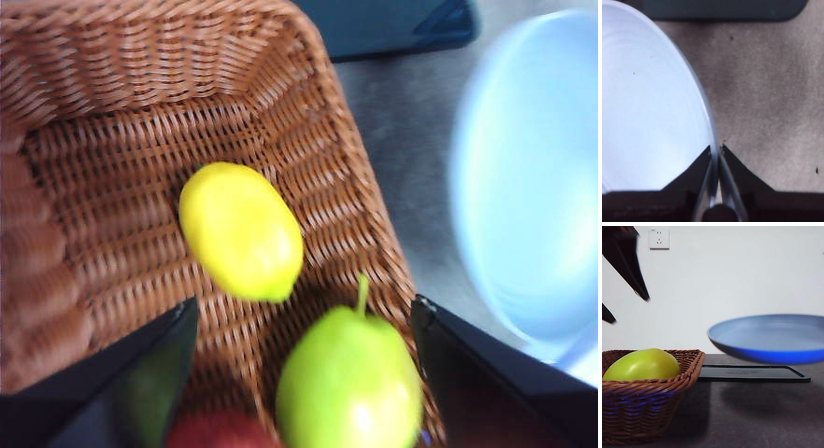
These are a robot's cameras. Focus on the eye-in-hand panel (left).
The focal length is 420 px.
Operator: Would you mind estimating how wide the lemon at pixel (240, 233) is? Measure in inches. A rough figure will do.
Robot: 2 inches
Operator: Which is farther from the spot the photo was taken from, the wicker basket at pixel (111, 122) or the lemon at pixel (240, 233)?
Robot: the wicker basket
Operator: I need the length of the lemon at pixel (240, 233). Measure in inches. A rough figure will do.
Robot: 3 inches
